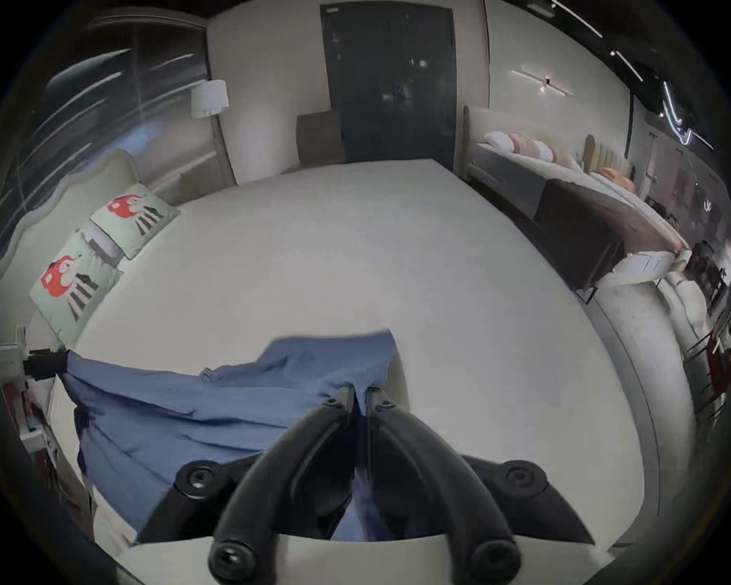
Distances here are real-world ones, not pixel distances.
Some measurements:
How much distance lies between the spot at (302,141) and the spot at (425,304), point to point? Round it. Say it as you would aloud.
One hundred seventy-nine centimetres
the spot at (302,141) further than 60 centimetres from cam
Yes
Camera distance of the spot at (247,268)? Round it. Say it as you would aloud.
Forty-three centimetres
